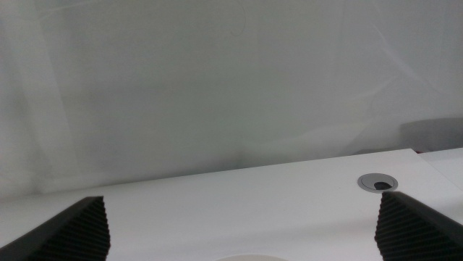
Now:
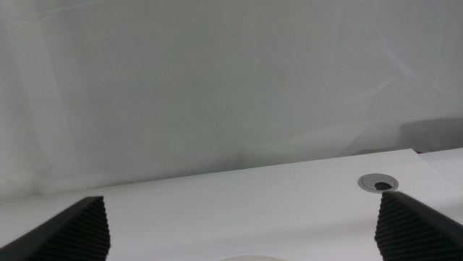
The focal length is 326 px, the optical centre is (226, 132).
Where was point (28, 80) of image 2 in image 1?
[27, 79]
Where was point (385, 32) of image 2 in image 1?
[385, 32]
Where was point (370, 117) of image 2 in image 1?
[369, 116]
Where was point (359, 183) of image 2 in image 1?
[358, 182]
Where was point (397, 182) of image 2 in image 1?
[397, 182]
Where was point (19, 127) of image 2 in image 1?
[18, 127]
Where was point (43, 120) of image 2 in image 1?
[43, 119]
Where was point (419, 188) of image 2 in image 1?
[418, 188]
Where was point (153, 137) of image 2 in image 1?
[153, 136]
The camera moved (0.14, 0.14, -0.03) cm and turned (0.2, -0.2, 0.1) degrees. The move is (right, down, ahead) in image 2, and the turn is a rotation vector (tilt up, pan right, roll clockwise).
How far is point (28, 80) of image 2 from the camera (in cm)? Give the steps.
In image 1: (27, 79)
Lens distortion: small
Corrected for the turn = (27, 79) rotated by (-0.2, 0.2, -0.1) degrees = (29, 81)
Shift in x = 29 - 28 = 1 px, too small to triangulate
Estimated depth ≈ 52.8 cm
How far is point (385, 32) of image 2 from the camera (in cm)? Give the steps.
In image 1: (385, 32)
Lens distortion: small
Corrected for the turn = (385, 32) rotated by (-0.2, 0.2, -0.1) degrees = (386, 33)
Shift in x = 386 - 385 = 1 px, too small to triangulate
Estimated depth ≈ 57.1 cm
